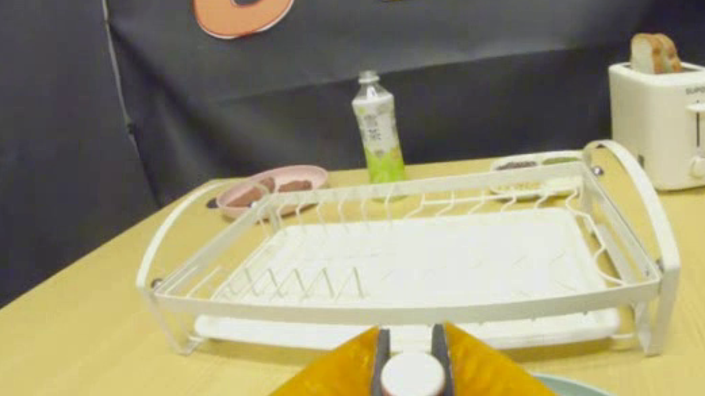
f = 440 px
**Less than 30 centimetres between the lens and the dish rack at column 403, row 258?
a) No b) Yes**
a

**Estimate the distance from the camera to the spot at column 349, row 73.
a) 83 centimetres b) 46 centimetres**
a

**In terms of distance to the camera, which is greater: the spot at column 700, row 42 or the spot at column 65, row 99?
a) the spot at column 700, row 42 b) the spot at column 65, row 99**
b

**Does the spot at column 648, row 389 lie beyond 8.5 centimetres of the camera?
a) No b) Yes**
b

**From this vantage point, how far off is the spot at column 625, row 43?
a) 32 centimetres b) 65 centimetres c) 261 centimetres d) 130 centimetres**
b

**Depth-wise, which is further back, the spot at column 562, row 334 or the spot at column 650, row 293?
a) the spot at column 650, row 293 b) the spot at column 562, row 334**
b

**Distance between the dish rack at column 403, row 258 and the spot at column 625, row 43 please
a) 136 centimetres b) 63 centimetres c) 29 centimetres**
b

